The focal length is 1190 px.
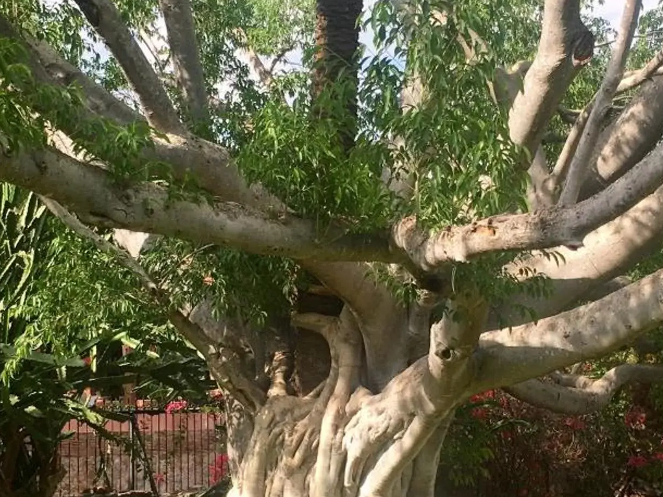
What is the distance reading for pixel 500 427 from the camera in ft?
41.5

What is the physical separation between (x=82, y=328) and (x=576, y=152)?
4.02 metres

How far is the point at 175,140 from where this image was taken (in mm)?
7048

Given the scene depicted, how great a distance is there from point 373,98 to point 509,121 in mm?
1000

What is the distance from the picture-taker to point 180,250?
864 cm

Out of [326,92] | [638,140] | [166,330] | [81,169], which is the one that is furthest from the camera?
[166,330]

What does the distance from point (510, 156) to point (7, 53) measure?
8.43 ft

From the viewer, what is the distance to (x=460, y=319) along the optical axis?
727 cm

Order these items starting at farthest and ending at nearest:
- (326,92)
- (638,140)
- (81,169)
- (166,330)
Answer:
1. (166,330)
2. (638,140)
3. (326,92)
4. (81,169)

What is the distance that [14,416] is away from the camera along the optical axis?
1126 cm

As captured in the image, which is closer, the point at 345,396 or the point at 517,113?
the point at 517,113

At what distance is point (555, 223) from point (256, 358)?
14.3 feet

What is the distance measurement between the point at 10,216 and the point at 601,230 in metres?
6.61

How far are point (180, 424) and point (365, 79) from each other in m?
10.8

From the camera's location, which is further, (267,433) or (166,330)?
(166,330)

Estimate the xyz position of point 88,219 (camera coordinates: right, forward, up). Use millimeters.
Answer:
(-1288, 6312, 151)

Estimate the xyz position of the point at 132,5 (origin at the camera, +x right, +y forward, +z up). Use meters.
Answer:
(-1.65, 9.99, 2.01)

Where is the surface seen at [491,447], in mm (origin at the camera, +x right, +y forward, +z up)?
(1738, 12769, -2162)

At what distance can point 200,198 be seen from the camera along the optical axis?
6395mm

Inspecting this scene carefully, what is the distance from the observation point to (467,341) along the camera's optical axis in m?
7.42

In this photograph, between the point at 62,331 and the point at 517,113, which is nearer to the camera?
the point at 517,113

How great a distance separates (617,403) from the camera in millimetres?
13450

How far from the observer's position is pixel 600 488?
13556mm
